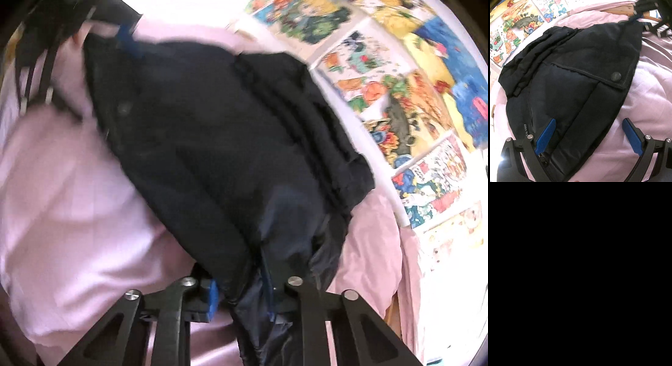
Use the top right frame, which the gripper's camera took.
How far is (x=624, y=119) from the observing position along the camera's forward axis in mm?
93

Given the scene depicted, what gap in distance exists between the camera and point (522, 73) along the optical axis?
0.284m

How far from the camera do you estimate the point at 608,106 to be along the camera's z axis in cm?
10.0

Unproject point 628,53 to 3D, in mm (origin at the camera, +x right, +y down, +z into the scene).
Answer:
(79, -66, 121)

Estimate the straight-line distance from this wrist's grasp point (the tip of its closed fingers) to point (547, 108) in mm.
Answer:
67

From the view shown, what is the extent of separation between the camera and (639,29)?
12.1 centimetres

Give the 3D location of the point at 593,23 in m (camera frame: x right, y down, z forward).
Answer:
(0.061, -0.376, 0.362)

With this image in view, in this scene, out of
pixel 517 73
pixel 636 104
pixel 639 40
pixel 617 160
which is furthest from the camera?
pixel 517 73

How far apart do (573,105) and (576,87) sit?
0.025 m

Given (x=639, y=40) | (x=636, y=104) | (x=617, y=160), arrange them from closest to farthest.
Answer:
(x=617, y=160)
(x=636, y=104)
(x=639, y=40)

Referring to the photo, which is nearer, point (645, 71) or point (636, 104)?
point (636, 104)

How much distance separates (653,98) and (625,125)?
0.217ft

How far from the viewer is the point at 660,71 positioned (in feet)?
0.370

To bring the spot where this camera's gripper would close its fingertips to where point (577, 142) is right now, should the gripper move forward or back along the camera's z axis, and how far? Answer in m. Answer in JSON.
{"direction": "back", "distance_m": 0.036}

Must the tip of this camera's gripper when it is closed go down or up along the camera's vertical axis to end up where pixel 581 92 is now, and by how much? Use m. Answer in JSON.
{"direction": "up", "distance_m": 0.038}

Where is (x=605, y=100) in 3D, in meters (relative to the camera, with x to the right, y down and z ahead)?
(0.031, 0.012, 0.104)

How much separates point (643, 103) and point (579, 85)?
3.82 inches

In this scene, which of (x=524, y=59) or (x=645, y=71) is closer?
(x=645, y=71)

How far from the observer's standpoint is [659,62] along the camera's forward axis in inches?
4.91

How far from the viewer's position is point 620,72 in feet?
0.365

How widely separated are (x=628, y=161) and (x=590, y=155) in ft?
0.167

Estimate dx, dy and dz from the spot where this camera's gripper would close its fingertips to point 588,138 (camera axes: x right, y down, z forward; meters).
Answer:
(-0.003, 0.017, -0.037)

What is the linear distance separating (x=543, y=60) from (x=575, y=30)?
0.236 metres

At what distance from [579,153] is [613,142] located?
0.148 feet

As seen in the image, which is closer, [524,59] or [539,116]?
[539,116]

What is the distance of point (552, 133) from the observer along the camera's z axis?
97 mm

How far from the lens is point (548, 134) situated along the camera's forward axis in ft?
0.289
